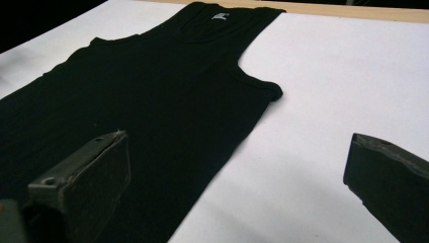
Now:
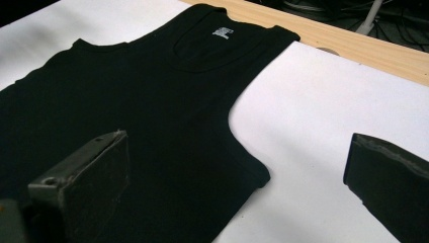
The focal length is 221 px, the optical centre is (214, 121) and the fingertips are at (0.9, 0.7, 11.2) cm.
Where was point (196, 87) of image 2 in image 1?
[206, 50]
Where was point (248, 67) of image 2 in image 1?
[247, 32]
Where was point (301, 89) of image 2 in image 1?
[295, 39]
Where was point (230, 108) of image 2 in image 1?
[238, 58]
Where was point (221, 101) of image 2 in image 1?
[229, 56]
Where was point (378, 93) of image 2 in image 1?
[361, 31]
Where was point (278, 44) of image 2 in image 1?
[269, 16]
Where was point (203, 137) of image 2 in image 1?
[220, 78]
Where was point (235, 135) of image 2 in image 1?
[247, 73]
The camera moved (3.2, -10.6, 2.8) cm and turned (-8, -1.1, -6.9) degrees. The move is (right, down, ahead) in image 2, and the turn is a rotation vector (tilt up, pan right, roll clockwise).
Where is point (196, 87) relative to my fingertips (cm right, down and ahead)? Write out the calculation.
Same point in image 1: (206, 50)
Lens distortion: small
Without the rotation = (206, 50) rotated by (8, 1.1, 6.9) degrees = (221, 14)
Disparity in y = 14 - 87 = -73 px
Pixels from centre = 14 - 121 = -107 px
Depth = (focal length * move down - pixels from centre * move ahead) / disparity = (221 * (-10.6) - (-107) * 2.8) / (-73) = (-2342.6 - (-299.6)) / (-73) = -2043 / (-73) = 28.0 cm
Right of the camera = (x - centre x) * depth / focal length = (196 - 214) * 28.0 / 221 = -2.3 cm
Down from the camera = (y - centre y) * depth / focal length = (87 - 121) * 28.0 / 221 = -4.3 cm
Offset = (right, down, depth) - fingertips = (-2.3, -4.3, 28.0) - (0.9, 0.7, 11.2) = (-3.2, -5.0, 16.8) cm
Between the fingers? no
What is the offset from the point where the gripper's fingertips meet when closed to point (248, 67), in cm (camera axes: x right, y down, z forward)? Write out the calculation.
Same point in image 1: (247, 32)
Lens distortion: small
Without the rotation = (247, 32) rotated by (8, 1.1, 6.9) degrees = (267, -1)
Disparity in y = -1 - 67 = -68 px
Pixels from centre = -1 - 121 = -122 px
Depth = (focal length * move down - pixels from centre * move ahead) / disparity = (221 * (-10.6) - (-122) * 2.8) / (-68) = (-2342.6 - (-341.6)) / (-68) = -2001 / (-68) = 29.4 cm
Right of the camera = (x - centre x) * depth / focal length = (248 - 214) * 29.4 / 221 = 4.5 cm
Down from the camera = (y - centre y) * depth / focal length = (67 - 121) * 29.4 / 221 = -7.2 cm
Offset = (right, down, depth) - fingertips = (4.5, -7.2, 29.4) - (0.9, 0.7, 11.2) = (3.6, -7.9, 18.2) cm
Between the fingers? no
